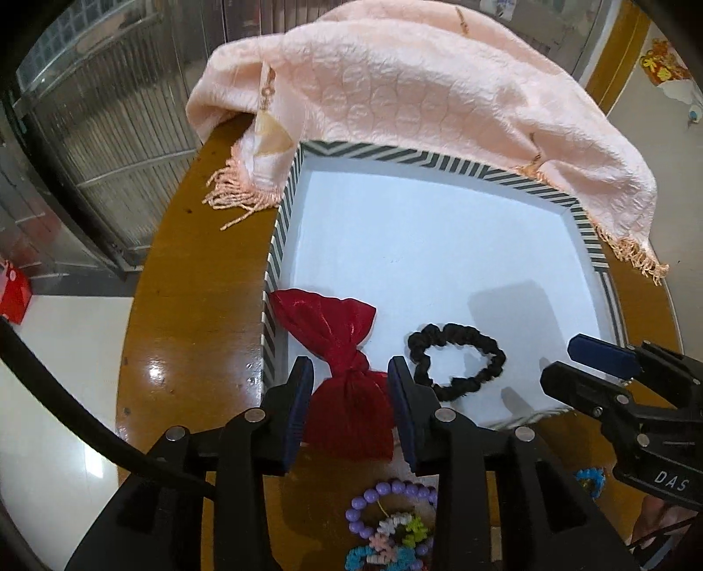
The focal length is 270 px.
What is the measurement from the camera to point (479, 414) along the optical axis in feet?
0.54

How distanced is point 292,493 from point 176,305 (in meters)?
0.16

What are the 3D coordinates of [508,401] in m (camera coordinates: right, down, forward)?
(0.119, 0.082, 0.170)

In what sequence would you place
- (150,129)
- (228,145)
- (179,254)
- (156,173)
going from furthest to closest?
1. (156,173)
2. (150,129)
3. (228,145)
4. (179,254)

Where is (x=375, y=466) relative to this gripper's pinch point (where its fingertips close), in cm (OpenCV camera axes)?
(1.5, 7.7, 1.9)

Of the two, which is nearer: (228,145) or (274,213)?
(274,213)

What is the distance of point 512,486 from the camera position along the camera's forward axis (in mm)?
50

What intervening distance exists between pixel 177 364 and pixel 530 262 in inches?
12.62

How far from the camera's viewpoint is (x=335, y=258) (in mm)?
203

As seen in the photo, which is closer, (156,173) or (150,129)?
(150,129)

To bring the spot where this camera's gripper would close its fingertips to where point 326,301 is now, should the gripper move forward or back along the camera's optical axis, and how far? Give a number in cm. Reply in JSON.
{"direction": "forward", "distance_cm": 3.7}

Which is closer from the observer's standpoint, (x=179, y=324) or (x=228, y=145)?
(x=179, y=324)

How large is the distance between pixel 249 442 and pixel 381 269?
0.523 ft

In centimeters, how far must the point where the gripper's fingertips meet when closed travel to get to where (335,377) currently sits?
1.6

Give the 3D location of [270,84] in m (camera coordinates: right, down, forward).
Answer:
(-0.072, -0.184, 0.175)

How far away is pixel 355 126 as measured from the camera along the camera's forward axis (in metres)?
0.26

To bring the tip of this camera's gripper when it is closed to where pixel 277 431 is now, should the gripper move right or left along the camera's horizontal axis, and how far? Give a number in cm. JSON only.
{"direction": "left", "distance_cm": 2.3}

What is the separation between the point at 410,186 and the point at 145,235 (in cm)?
113.8

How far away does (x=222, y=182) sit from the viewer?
0.23 meters

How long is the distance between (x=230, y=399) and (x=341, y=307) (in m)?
0.10

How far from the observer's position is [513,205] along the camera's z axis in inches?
9.97

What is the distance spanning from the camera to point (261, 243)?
21.0 cm

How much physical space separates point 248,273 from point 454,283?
0.532ft

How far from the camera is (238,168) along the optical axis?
0.781ft

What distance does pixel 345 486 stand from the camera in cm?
14.2

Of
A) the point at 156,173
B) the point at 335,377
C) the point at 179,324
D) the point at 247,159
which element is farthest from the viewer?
the point at 156,173

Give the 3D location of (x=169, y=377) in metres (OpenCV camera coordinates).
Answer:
(-0.134, 0.061, 0.158)
